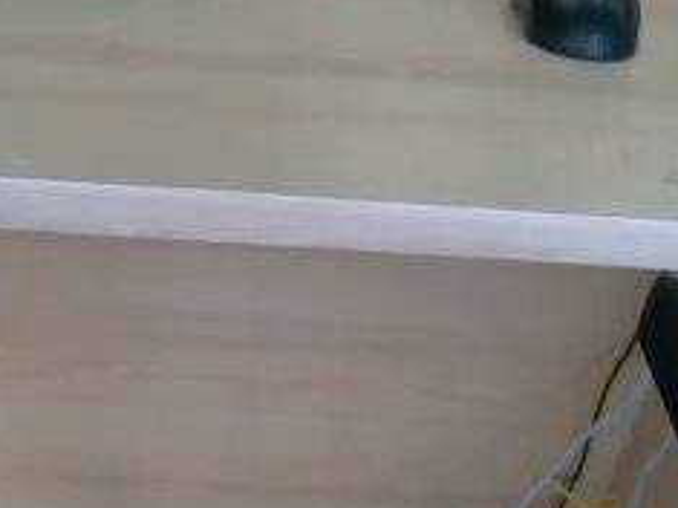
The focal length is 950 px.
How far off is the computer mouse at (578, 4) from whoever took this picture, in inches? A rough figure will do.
Looks like 18 inches.
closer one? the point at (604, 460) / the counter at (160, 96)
Looks like the counter at (160, 96).
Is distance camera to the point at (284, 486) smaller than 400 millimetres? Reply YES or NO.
NO
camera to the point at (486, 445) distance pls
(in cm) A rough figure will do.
Roughly 104 centimetres.
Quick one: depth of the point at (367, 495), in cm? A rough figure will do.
That's 107 centimetres.
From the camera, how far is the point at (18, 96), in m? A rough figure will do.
0.35 metres.
